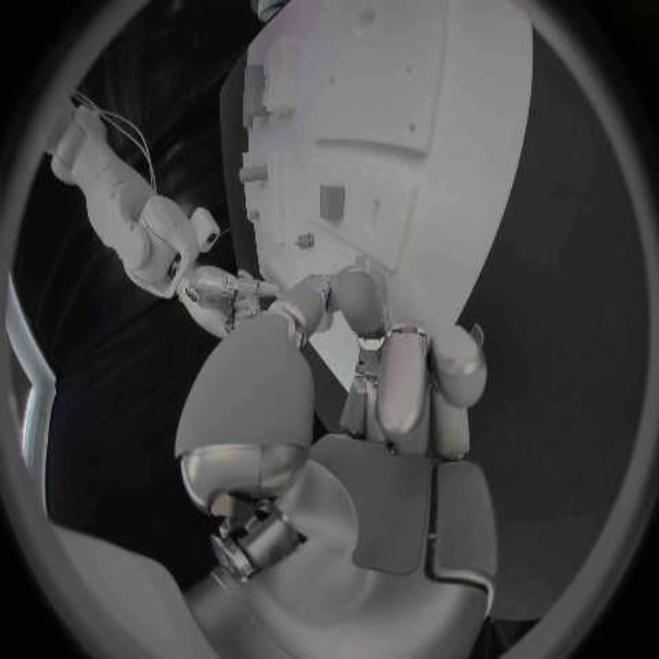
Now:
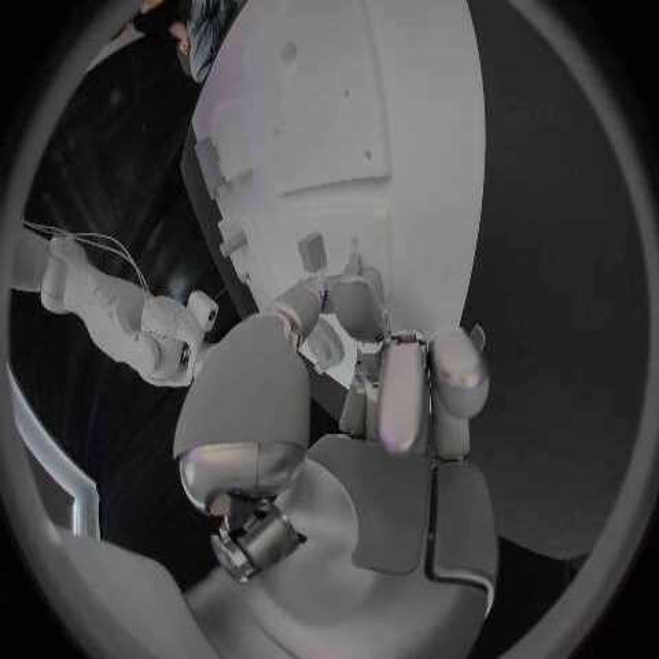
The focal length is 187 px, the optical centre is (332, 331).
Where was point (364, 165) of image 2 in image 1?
[406, 136]
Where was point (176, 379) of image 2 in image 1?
[159, 288]
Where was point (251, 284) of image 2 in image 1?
[258, 226]
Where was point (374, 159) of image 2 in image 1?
[416, 133]
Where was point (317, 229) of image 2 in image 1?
[343, 184]
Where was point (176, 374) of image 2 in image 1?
[160, 282]
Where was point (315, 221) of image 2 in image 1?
[343, 173]
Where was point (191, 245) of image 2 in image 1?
[208, 173]
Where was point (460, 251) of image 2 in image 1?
[475, 251]
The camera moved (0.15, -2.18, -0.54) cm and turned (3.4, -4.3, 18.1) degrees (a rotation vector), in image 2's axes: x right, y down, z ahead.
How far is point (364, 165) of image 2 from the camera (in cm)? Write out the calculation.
In image 1: (406, 136)
Lens distortion: too large to triangulate
Depth ≈ 9.1 cm
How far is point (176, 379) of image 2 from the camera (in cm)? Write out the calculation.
In image 1: (159, 288)
Lens distortion: too large to triangulate
Depth ≈ 23.9 cm
